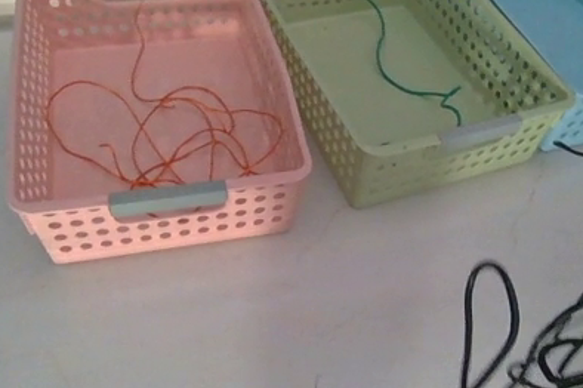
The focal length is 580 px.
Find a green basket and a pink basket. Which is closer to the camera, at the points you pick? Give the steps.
Green basket: pixel (397, 151), depth ≈ 44.3 cm
Pink basket: pixel (190, 18), depth ≈ 59.6 cm
Comparison: 44.3 < 59.6
Closer to the camera: green basket
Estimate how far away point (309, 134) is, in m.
0.552
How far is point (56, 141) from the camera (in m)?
0.515
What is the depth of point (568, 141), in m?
0.567
